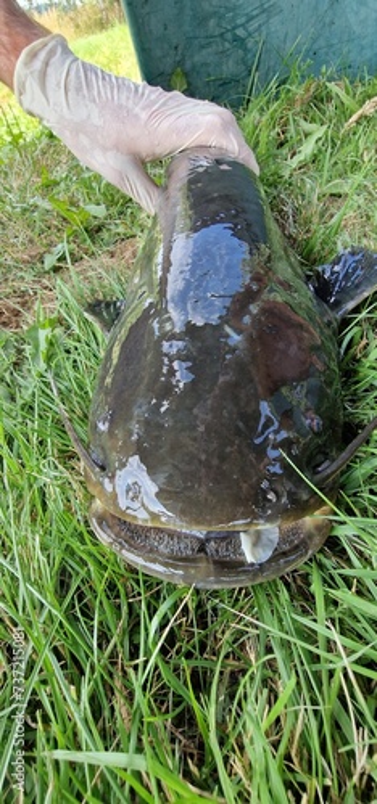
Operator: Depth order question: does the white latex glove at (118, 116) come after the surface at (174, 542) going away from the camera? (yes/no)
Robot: yes
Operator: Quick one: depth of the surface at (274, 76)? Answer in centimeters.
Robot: 89.6
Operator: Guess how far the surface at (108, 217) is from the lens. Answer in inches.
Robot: 31.2
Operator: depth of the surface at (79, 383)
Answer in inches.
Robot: 24.4
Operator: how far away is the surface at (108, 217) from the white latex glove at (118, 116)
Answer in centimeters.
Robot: 10.0
